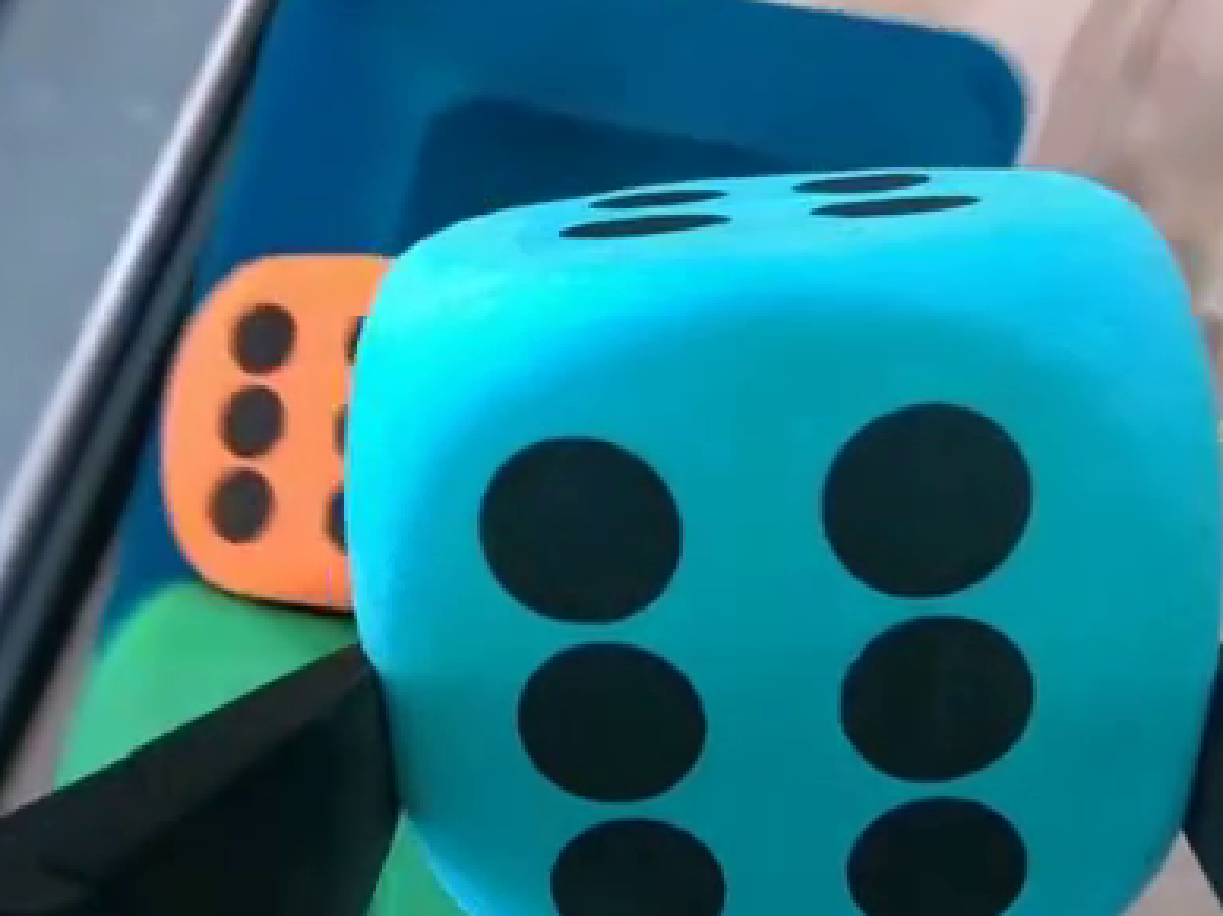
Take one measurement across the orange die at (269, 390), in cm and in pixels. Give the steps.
Real size ≈ 7.6 cm
Endpoints: (246, 596), (284, 257)
Apparent size = √((284 - 246)² + (596 - 257)²) = 341 px
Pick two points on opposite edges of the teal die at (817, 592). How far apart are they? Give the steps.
Real size ≈ 7.5 cm
Endpoints: (359, 614), (1217, 573)
Apparent size = √((1217 - 359)² + (614 - 573)²) = 859 px
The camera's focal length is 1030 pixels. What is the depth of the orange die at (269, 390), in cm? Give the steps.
Depth = focal length × real size / apparent size = 1030 × 7.6 / 341 = 23.0 cm
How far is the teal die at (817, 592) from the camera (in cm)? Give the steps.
Depth = focal length × real size / apparent size = 1030 × 7.5 / 859 = 9.0 cm
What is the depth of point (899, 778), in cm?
9.3
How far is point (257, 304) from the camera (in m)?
0.230
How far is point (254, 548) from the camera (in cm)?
22.4
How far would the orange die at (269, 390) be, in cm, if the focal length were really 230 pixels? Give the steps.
Depth = focal length × real size / apparent size = 230 × 7.6 / 341 = 5.1 cm
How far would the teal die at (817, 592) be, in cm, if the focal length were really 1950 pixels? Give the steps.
Depth = focal length × real size / apparent size = 1950 × 7.5 / 859 = 17.0 cm
